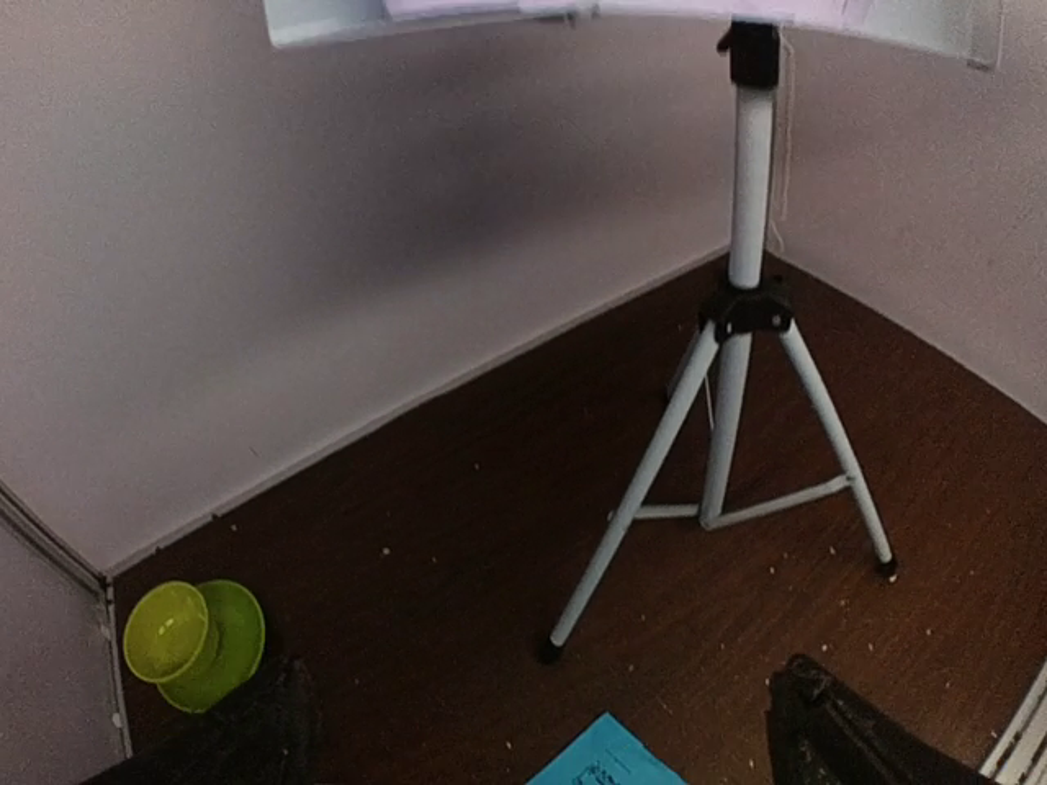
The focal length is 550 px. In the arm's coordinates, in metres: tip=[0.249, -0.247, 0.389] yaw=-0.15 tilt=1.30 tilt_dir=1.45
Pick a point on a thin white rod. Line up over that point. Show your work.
Thin white rod: pixel (704, 355)
Spot straight below the gripper: below the picture
Error right in the picture: about 0.087 m
Error up in the picture: about 0.231 m
Picture right, in the arm's axes = (cos(yaw), sin(yaw)) = (cos(-0.15), sin(-0.15)) = (0.989, -0.149)
Picture up, in the arm's axes = (-sin(yaw), cos(yaw)) = (0.149, 0.989)
Move = error right * picture right + error up * picture up = 0.087 * (0.989, -0.149) + 0.231 * (0.149, 0.989) = (0.120, 0.215) m
Target = tip + move = (0.249, -0.247) + (0.120, 0.215) = (0.369, -0.032) m
Distance to move = sqrt(0.120^2 + 0.215^2) = 0.246 m
Already lined up (within 0.02 m)? 0.246 >= 0.02, so no
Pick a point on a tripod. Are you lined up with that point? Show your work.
Tripod: pixel (750, 303)
Spot straight below the gripper: below the picture
Error right in the picture: about 0.115 m
Error up in the picture: about 0.236 m
Picture right, in the arm's axes = (cos(yaw), sin(yaw)) = (cos(-0.15), sin(-0.15)) = (0.989, -0.149)
Picture up, in the arm's axes = (-sin(yaw), cos(yaw)) = (0.149, 0.989)
Move = error right * picture right + error up * picture up = 0.115 * (0.989, -0.149) + 0.236 * (0.149, 0.989) = (0.149, 0.216) m
Target = tip + move = (0.249, -0.247) + (0.149, 0.216) = (0.398, -0.031) m
Distance to move = sqrt(0.149^2 + 0.216^2) = 0.262 m
Lined up (within 0.02 m)? 0.262 >= 0.02, so no
